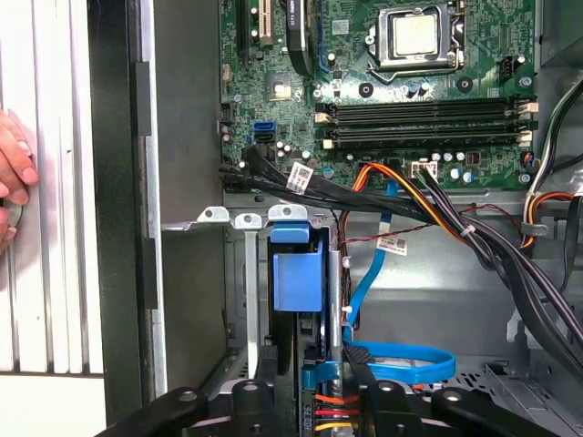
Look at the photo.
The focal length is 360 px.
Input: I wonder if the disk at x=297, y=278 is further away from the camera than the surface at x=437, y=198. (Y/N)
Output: N
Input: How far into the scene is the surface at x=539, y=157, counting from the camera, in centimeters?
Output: 27.5 cm
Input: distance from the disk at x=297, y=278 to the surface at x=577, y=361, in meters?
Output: 0.145 m
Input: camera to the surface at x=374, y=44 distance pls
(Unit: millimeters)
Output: 285 mm
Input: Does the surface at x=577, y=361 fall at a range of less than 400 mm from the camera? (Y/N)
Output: Y
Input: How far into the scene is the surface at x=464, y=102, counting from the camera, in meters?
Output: 0.273 m
